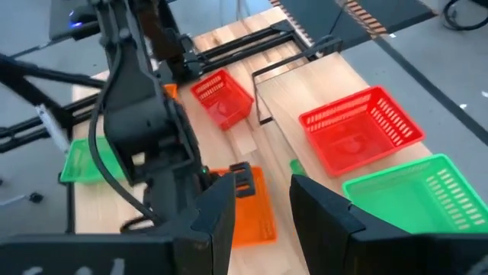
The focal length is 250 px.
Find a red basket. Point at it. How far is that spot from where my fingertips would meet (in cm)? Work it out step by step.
Where the fingertips would meet: pixel (265, 181), depth ≈ 10.9 cm
Red basket: pixel (226, 100), depth ≈ 69.9 cm
Ahead = object depth − fingertip depth = 69.9 − 10.9 = 59.0 cm
Right of the fingertips ≈ -5.5 cm
Down from the fingertips ≈ -12.8 cm
Distance = √(ahead² + right² + down²) = √(59.0² + (-5.5)² + (-12.8)²) = 60.6 cm
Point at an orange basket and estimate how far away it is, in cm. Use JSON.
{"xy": [255, 228], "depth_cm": 51.1}
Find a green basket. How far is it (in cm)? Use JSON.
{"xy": [419, 195], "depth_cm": 38.5}
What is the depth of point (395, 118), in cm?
42.0
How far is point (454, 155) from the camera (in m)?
1.36
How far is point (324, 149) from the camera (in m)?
0.44
